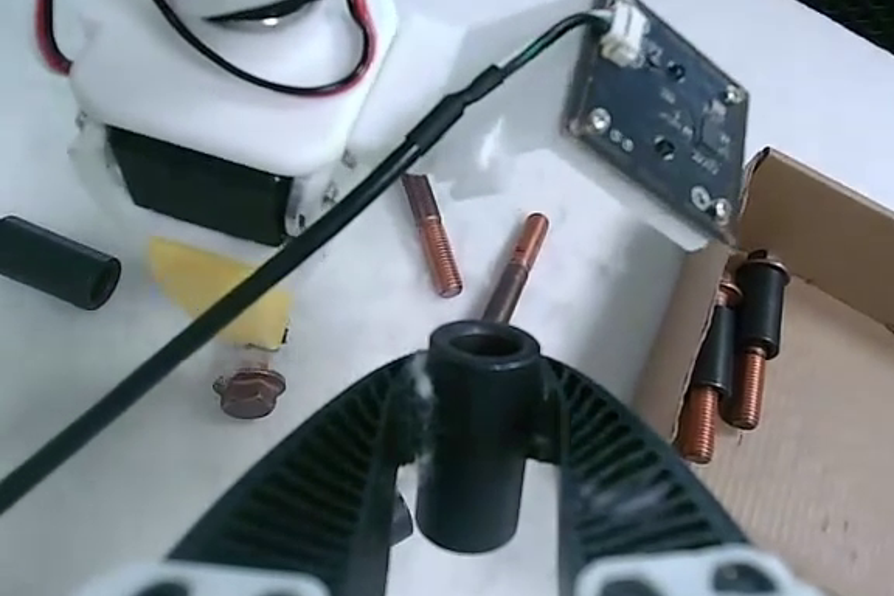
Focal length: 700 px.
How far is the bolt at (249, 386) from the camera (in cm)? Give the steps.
Actual span ≈ 1.5 cm
Edges: (243, 370), (261, 416)
Span in the image = √((261 − 243)² + (416 − 370)²) = 49 px
Depth = focal length × actual span / span in the image = 700 × 1.5 / 49 = 21.4 cm
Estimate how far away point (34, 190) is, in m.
0.24
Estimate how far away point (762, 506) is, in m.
0.24
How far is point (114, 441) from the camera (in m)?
0.20
